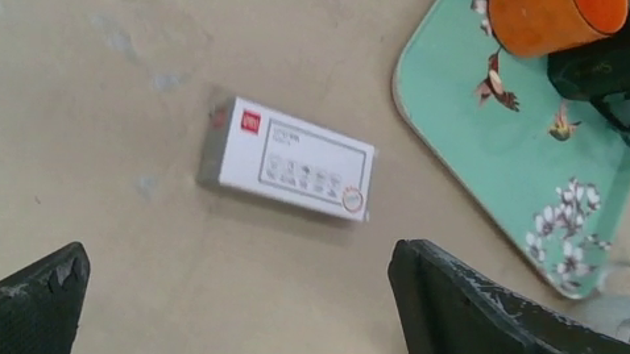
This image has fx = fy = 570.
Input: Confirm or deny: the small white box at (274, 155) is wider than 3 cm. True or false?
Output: true
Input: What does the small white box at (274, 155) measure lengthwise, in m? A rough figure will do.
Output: 0.11 m
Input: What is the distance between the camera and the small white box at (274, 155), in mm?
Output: 359 mm
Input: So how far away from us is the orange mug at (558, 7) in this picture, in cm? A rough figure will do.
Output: 46 cm
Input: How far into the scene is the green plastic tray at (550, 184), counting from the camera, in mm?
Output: 546 mm
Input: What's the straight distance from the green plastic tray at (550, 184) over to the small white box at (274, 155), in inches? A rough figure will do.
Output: 13 in
